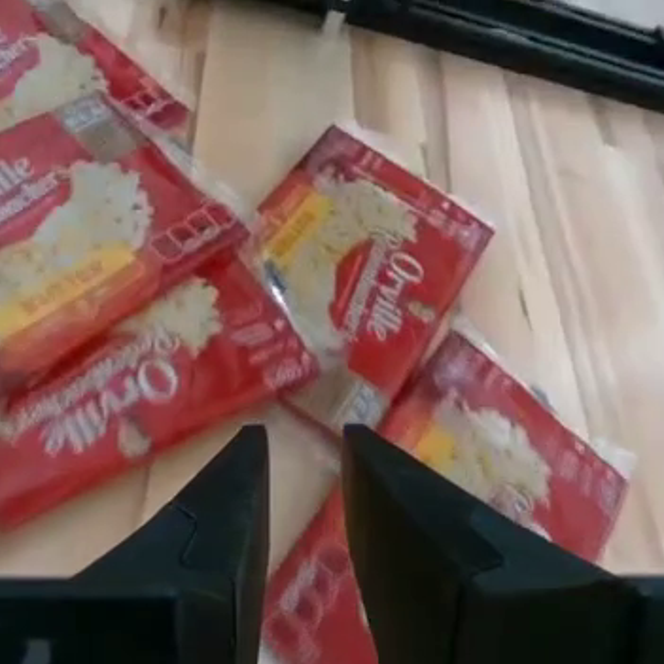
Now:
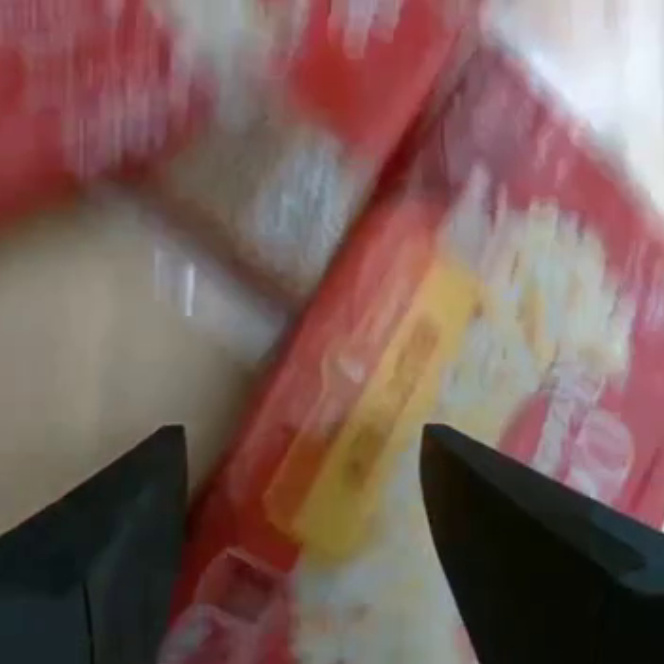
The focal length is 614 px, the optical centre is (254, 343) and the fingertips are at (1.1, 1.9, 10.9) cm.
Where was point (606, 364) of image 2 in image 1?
[533, 492]
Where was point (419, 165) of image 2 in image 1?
[417, 389]
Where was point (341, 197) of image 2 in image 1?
[376, 409]
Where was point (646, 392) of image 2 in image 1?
[563, 513]
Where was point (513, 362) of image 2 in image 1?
[476, 485]
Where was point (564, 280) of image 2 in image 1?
[503, 447]
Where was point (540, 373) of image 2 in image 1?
[491, 491]
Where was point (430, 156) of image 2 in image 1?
[425, 380]
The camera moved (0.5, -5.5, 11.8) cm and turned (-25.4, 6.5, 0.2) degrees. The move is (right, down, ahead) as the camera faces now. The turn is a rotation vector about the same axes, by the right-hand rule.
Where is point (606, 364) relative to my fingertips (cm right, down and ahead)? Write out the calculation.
Same point in image 1: (533, 492)
Lens distortion: small
With the camera's turn undone = (533, 492) rotated by (25.4, -6.5, -0.2) degrees = (450, 214)
Parallax in x = 450 - 606 = -156 px
Pixels from centre = 450 - 254 = 196 px
Depth = (focal length * move right - pixels from centre * move ahead) / parallax = (614 * 0.5 - 196 * 11.8) / (-156) = (307 - 2312.8) / (-156) = -2005.8 / (-156) = 12.9 cm
Right of the camera = (x - centre x) * depth / focal length = (606 - 254) * 12.9 / 614 = 7.4 cm
Down from the camera = (y - centre y) * depth / focal length = (364 - 343) * 12.9 / 614 = 0.4 cm
From the fingertips = (right, down, depth) - fingertips = (7.4, 0.4, 12.9) - (1.1, 1.9, 10.9) = (6.3, -1.5, 2.0) cm
If I closed now, would that point be between the fingertips? no
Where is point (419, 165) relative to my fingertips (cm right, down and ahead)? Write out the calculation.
Same point in image 1: (417, 389)
Lens distortion: small
With the camera's turn undone = (417, 389) rotated by (25.4, -6.5, -0.2) degrees = (351, 107)
Parallax in x = 351 - 419 = -68 px
Pixels from centre = 351 - 254 = 97 px
Depth = (focal length * move right - pixels from centre * move ahead) / parallax = (614 * 0.5 - 97 * 11.8) / (-68) = (307 - 1144.6) / (-68) = -837.6 / (-68) = 12.3 cm
Right of the camera = (x - centre x) * depth / focal length = (419 - 254) * 12.3 / 614 = 3.3 cm
Down from the camera = (y - centre y) * depth / focal length = (165 - 343) * 12.3 / 614 = -3.6 cm
From the fingertips = (right, down, depth) - fingertips = (3.3, -3.6, 12.3) - (1.1, 1.9, 10.9) = (2.2, -5.5, 1.4) cm
If I closed now, would that point be between the fingertips? no
